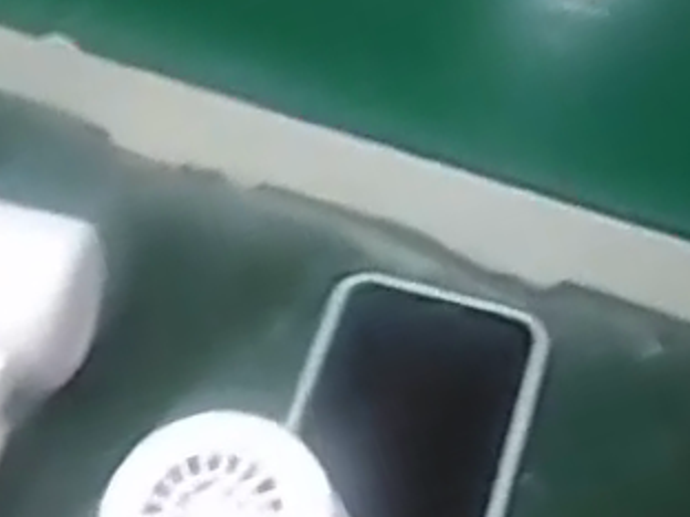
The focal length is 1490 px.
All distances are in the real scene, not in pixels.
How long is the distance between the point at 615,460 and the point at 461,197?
117mm

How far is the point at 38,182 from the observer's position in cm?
53.9

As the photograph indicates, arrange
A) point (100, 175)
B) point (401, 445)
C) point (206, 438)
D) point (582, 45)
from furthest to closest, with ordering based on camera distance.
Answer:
point (582, 45) → point (100, 175) → point (401, 445) → point (206, 438)

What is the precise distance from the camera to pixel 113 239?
529mm

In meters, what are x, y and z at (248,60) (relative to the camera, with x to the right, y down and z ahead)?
(-0.064, -0.131, 0.998)

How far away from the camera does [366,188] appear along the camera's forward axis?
1.823 ft

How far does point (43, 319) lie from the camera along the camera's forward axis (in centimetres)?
47.1

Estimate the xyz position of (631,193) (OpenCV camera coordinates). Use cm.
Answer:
(17.5, -3.9, 93.9)

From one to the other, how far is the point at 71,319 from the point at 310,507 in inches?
6.35

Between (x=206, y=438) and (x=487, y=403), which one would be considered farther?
(x=487, y=403)

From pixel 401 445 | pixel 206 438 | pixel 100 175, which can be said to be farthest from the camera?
pixel 100 175

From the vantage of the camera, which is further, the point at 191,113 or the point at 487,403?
the point at 191,113

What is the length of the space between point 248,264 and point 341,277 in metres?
0.033

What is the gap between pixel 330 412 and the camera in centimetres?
48.9

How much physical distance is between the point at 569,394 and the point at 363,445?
0.071 meters

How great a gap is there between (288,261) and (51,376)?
96 millimetres

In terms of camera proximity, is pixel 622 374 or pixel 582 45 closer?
pixel 622 374

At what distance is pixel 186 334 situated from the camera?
0.512 metres

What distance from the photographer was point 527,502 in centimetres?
47.8

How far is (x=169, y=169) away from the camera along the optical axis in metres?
0.544

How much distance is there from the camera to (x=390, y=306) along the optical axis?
511mm

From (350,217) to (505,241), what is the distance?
0.189 feet

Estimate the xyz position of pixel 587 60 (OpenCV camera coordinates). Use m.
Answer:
(0.142, -0.117, 0.908)
